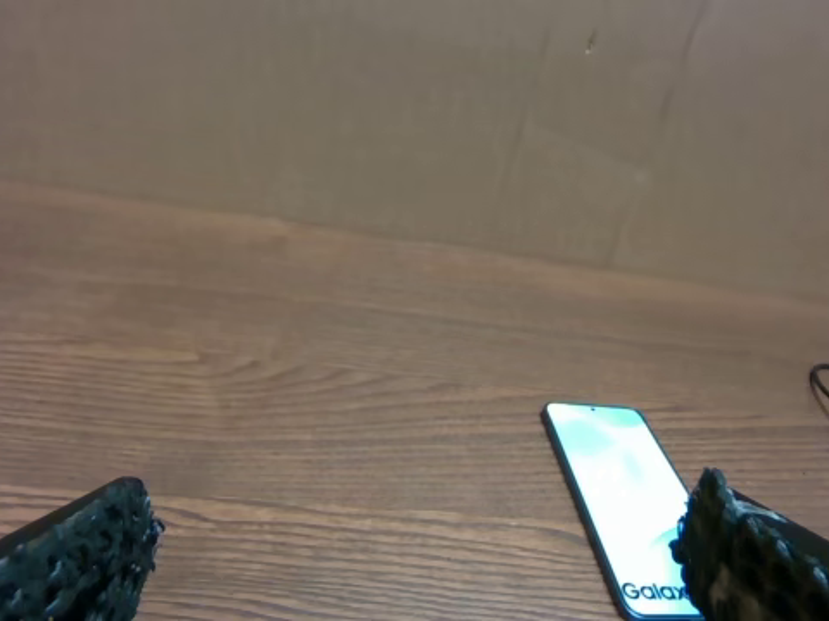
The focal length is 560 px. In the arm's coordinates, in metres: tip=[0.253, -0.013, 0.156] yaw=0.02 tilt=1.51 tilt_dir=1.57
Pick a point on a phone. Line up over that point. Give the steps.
Phone: at (627, 489)
Spot straight below the gripper: below the image
Gap right in the image ≈ 0.158 m
Gap up in the image ≈ 0.174 m
Image right, in the arm's axes = (cos(yaw), sin(yaw)) = (cos(0.02), sin(0.02)) = (1.000, 0.020)
Image up, in the arm's axes = (-sin(yaw), cos(yaw)) = (-0.020, 1.000)
Move = gap right * image right + gap up * image up = 0.158 * (1.000, 0.020) + 0.174 * (-0.020, 1.000) = (0.155, 0.177) m
New position = tip + move = (0.253, -0.013) + (0.155, 0.177) = (0.408, 0.164) m
Distance to move = sqrt(0.155^2 + 0.177^2) = 0.235 m
Lined up before the move (within 0.02 m)? 0.235 >= 0.02, so no
